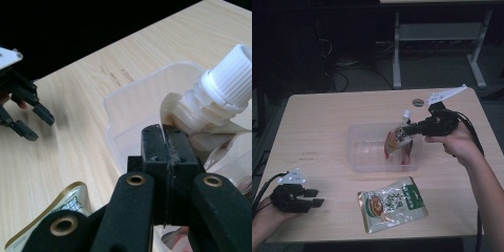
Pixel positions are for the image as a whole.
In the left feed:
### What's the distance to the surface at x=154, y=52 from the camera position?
around 48.3 centimeters

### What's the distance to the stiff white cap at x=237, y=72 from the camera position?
around 8.1 centimeters

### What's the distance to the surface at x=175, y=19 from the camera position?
around 54.6 centimeters

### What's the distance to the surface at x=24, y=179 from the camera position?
around 36.2 centimeters

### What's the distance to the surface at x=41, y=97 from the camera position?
around 49.3 centimeters

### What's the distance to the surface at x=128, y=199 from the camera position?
around 6.2 centimeters

